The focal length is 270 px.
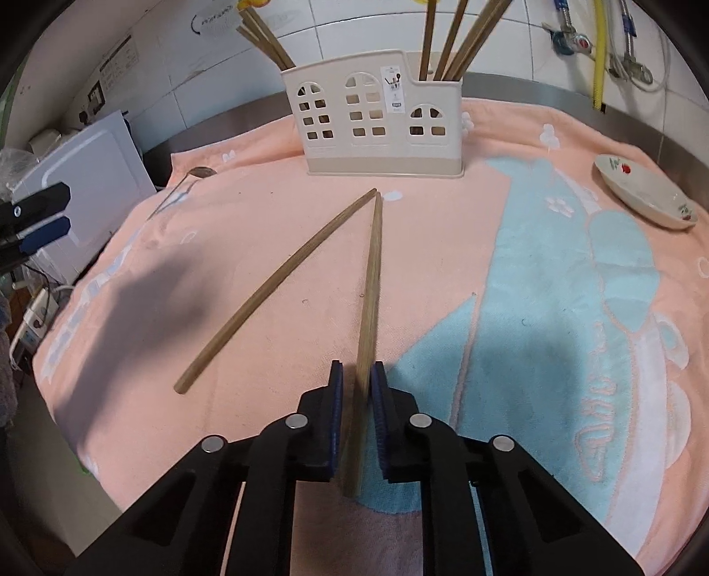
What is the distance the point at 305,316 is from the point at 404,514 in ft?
0.396

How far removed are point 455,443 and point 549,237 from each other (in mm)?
191

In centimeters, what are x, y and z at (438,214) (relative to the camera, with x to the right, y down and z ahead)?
(7.1, -7.3, 21.4)

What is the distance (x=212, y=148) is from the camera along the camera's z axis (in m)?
0.423

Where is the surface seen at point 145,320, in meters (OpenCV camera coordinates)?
(-0.185, 0.017, 0.191)

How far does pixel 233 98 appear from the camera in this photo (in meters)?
0.369

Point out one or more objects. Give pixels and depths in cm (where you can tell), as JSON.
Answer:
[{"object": "peach towel", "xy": [443, 248], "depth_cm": 18.3}, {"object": "small white dish", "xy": [643, 195]}, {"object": "cream utensil holder", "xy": [381, 119], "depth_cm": 23.2}]

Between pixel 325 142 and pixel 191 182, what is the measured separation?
0.281 metres

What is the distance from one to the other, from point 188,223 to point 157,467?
0.296 meters

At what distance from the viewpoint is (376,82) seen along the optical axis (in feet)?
0.656

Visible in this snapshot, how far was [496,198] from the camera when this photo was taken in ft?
0.725

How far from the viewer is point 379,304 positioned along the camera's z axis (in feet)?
0.521

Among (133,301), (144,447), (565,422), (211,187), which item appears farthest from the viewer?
(211,187)

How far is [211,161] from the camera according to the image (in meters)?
0.441

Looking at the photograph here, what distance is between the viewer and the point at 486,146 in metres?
0.316

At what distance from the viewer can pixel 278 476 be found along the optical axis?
5.5 centimetres

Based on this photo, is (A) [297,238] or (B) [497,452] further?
(A) [297,238]

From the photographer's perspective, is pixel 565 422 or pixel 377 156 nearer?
pixel 565 422
